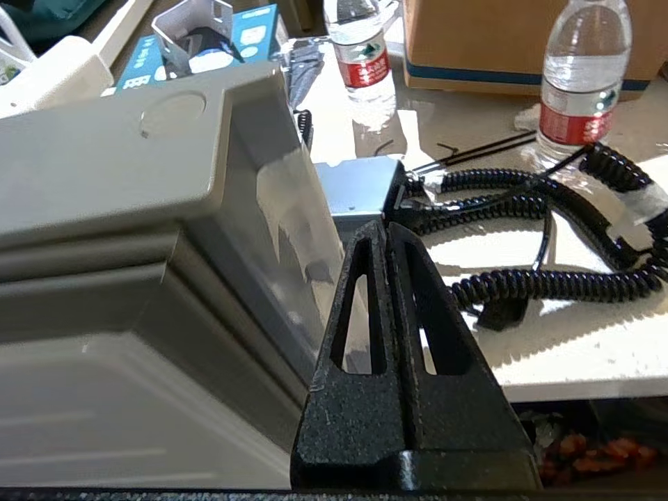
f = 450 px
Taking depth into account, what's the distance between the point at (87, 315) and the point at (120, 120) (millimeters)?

58mm

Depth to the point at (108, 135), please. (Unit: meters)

0.131m

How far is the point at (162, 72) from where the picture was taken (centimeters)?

65.6cm

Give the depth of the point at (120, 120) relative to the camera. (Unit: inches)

5.3in

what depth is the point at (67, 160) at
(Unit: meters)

0.127m

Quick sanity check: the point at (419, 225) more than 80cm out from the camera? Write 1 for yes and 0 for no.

0

